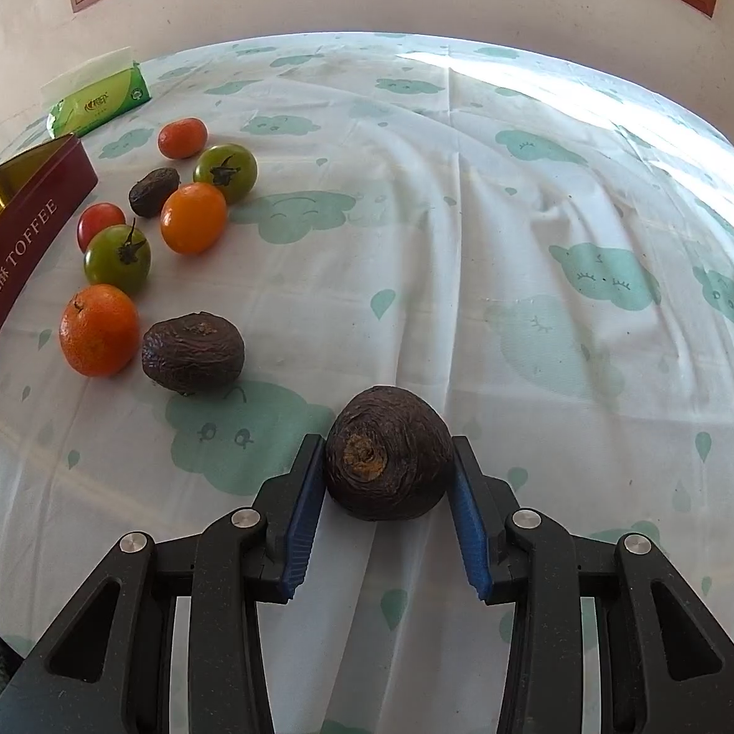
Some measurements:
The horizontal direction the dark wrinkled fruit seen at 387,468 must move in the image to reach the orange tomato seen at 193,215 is left.
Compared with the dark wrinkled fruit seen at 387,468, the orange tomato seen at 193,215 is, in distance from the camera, farther.
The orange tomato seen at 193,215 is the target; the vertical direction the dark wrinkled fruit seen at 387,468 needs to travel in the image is up.
